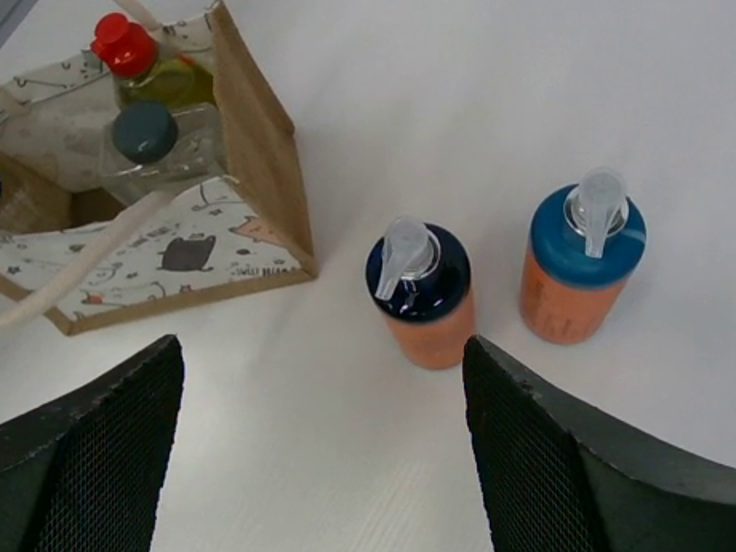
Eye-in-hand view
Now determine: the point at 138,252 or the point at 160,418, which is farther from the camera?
point at 138,252
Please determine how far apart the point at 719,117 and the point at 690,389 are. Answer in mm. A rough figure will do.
205
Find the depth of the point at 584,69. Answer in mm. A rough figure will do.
503
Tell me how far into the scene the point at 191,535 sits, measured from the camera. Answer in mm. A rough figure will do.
436
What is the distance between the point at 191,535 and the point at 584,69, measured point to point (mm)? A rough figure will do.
461
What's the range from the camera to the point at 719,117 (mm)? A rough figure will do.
470
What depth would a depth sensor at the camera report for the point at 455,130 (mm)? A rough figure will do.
505
